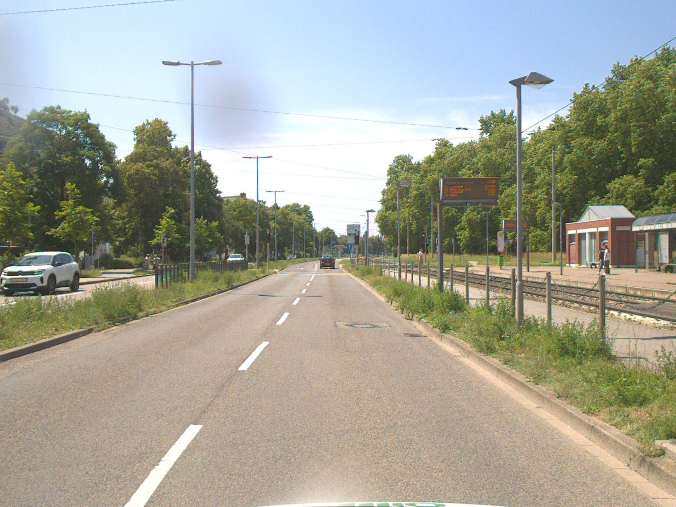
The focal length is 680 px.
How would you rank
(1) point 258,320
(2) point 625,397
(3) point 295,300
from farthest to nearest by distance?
(3) point 295,300 → (1) point 258,320 → (2) point 625,397

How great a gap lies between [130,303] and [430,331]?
6.97 metres

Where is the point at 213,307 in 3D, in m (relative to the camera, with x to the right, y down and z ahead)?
(-3.75, 1.54, 20.59)

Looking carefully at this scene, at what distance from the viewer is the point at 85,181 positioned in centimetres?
5680

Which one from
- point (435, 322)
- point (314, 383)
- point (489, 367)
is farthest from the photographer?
point (435, 322)

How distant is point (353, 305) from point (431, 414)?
15.5m

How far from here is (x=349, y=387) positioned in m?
7.99

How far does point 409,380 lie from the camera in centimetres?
858

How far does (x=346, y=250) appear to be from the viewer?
252 ft

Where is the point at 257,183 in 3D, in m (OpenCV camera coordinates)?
(-6.30, -5.22, 53.56)

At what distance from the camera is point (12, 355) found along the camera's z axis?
982 cm

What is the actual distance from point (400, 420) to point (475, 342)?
4664mm

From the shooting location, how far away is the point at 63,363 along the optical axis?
9707 millimetres

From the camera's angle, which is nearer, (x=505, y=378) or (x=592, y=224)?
(x=505, y=378)

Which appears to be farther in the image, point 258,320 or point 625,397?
point 258,320

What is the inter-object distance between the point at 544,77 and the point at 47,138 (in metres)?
53.6

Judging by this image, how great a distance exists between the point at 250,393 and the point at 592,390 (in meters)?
3.62

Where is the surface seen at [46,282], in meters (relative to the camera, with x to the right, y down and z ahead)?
(-11.65, 1.09, 27.61)

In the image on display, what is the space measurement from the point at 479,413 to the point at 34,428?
4080 millimetres

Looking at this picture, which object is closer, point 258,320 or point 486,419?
point 486,419

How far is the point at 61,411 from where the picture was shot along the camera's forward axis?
669 centimetres

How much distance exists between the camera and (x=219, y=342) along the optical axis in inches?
483

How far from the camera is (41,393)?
7.69m
